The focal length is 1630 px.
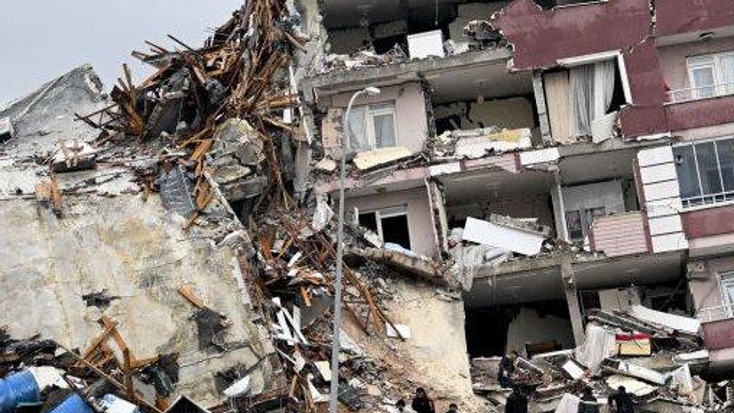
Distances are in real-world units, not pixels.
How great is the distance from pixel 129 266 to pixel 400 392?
7674 millimetres

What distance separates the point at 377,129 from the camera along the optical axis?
5207cm

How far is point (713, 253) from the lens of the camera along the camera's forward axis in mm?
49377

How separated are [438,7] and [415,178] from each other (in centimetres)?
819

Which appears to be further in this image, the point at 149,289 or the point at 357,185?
the point at 357,185

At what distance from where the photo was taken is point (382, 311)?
151ft

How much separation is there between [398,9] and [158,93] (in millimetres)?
10491

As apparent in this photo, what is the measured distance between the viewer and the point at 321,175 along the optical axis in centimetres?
5007

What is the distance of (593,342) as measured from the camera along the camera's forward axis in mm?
46510

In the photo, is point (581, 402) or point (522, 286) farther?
point (522, 286)

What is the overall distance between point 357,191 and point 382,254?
3436 mm

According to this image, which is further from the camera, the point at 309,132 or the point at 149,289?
the point at 309,132

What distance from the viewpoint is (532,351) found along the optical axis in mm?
50884

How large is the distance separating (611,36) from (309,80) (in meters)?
9.60

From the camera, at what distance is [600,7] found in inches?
2017

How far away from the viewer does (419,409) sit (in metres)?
39.0

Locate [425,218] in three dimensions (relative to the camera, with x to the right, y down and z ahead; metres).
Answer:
(1.81, 0.38, 50.46)

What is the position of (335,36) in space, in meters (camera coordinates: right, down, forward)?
(-1.07, -5.88, 56.73)

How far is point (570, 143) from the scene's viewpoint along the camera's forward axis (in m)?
50.1

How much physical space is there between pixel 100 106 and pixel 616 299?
56.3 feet

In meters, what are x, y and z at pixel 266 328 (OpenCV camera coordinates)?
(-2.48, 3.03, 40.94)
